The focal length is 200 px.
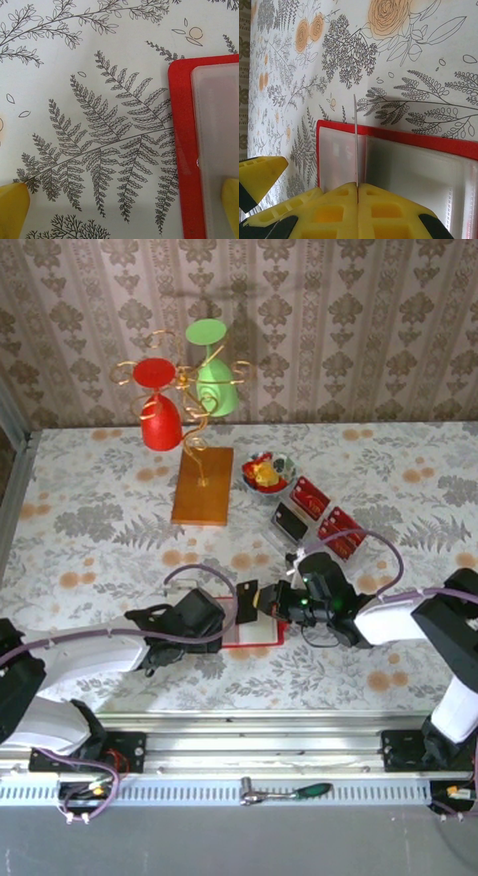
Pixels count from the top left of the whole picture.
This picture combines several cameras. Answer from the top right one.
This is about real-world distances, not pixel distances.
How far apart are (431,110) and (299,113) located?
0.594ft

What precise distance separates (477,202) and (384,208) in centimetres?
4.1

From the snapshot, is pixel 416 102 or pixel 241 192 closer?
pixel 416 102

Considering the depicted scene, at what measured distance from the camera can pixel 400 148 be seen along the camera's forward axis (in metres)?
0.110

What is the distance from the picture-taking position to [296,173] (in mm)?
253

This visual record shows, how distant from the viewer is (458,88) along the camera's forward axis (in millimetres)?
93

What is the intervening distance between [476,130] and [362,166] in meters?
0.072

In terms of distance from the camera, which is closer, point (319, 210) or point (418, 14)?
point (319, 210)

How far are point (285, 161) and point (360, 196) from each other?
20.3 cm

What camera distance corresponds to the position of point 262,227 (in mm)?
131

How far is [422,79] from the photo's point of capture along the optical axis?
4.29 inches

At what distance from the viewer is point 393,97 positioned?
0.410 ft

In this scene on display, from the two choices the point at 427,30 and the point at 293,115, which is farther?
the point at 293,115

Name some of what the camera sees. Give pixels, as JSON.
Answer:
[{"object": "credit card", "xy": [356, 134]}]

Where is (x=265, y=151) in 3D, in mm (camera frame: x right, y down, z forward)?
(-185, 64, 382)

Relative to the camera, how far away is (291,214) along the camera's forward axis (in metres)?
0.064

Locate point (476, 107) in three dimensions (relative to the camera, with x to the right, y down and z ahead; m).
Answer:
(0.053, -0.005, 0.087)

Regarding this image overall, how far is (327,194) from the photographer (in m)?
0.080
